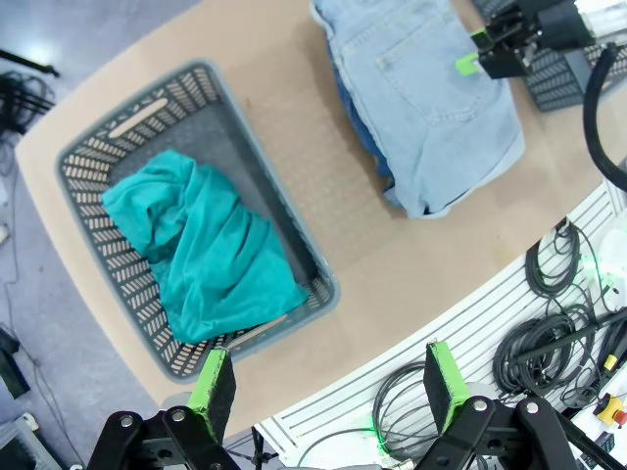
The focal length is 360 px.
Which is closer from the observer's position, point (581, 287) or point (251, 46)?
point (251, 46)

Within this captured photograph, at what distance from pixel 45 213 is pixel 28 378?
1.484m

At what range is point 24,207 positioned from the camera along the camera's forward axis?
120.9 cm

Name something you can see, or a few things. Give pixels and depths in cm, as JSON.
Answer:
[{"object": "teal shirt", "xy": [201, 250], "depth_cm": 38.9}]

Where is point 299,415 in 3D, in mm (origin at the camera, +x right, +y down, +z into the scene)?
(-26, 356, 650)

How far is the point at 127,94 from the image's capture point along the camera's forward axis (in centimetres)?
44.4

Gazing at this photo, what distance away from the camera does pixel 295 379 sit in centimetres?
50.3

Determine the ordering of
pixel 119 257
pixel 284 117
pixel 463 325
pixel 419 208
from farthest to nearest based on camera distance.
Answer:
pixel 463 325, pixel 284 117, pixel 419 208, pixel 119 257

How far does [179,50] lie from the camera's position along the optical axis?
0.444 meters

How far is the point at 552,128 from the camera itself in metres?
0.498

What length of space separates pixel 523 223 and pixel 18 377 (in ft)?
6.724

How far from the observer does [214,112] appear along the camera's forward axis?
1.483 feet

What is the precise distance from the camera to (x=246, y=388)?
1.635 feet

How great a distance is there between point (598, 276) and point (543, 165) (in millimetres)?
430

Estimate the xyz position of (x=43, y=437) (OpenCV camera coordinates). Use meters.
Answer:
(-1.444, 1.079, 1.289)

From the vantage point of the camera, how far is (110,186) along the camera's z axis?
1.453ft

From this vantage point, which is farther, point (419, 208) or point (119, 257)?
point (419, 208)

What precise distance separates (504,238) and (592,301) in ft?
1.563
